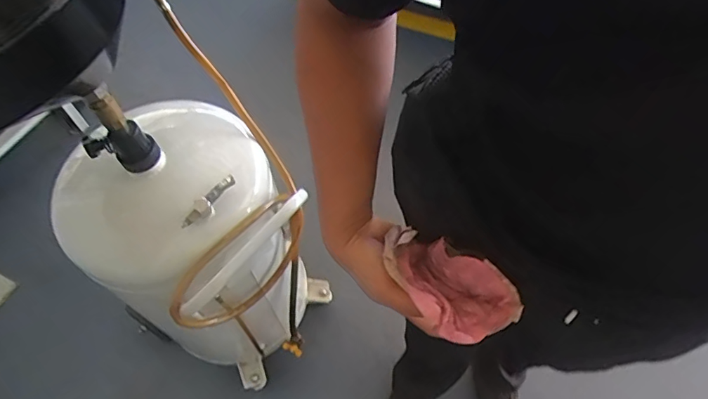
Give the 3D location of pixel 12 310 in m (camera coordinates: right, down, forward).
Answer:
(-1.152, 0.375, 1.646)

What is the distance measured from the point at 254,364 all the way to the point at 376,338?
1.130 ft

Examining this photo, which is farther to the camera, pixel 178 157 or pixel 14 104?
pixel 178 157

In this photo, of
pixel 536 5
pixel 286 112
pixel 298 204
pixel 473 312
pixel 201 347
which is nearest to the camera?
pixel 536 5

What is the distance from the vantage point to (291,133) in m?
1.72

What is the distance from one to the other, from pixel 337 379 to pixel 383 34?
109.4 cm

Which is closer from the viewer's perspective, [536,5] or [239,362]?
[536,5]

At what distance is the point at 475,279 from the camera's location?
1.586 feet

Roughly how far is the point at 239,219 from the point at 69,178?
0.37 meters

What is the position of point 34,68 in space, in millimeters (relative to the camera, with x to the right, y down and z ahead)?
(-374, -153, 572)

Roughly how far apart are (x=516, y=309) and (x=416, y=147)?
0.20 meters

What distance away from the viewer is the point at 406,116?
557mm

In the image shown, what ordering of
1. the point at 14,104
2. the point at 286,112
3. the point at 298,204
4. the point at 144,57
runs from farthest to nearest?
the point at 286,112 → the point at 144,57 → the point at 298,204 → the point at 14,104

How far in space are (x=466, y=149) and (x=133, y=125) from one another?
21.60 inches

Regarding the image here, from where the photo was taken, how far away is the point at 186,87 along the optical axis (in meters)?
1.02

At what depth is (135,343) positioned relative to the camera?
134.8 centimetres

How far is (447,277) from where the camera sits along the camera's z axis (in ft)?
1.60

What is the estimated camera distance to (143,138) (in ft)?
2.63

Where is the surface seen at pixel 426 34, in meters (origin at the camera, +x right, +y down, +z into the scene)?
(0.071, -0.161, 0.478)

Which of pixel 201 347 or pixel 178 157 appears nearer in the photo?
pixel 178 157

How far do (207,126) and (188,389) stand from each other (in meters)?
0.75

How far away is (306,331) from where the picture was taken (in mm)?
1352

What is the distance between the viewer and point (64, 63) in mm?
612
